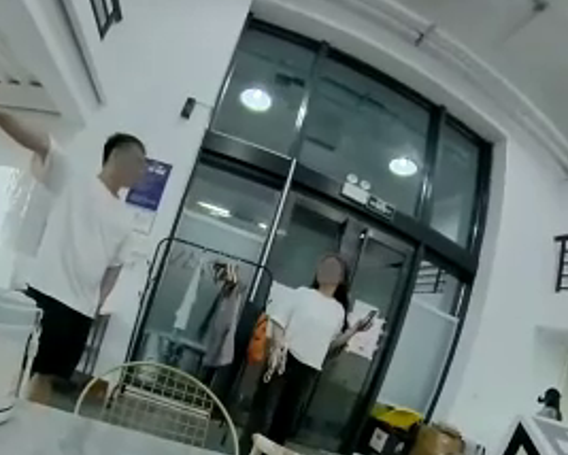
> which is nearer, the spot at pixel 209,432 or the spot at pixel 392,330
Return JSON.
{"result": "spot at pixel 209,432"}
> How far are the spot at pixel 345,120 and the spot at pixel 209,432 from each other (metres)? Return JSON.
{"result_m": 3.68}
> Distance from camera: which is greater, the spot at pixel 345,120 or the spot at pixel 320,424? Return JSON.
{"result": "spot at pixel 345,120"}
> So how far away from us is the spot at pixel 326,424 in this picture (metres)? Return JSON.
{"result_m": 3.09}
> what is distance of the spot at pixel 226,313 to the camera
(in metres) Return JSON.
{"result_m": 2.44}
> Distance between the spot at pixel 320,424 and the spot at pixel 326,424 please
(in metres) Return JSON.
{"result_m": 0.08}
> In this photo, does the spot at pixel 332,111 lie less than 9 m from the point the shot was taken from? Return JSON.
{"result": true}
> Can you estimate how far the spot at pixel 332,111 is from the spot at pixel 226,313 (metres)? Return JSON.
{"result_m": 2.71}
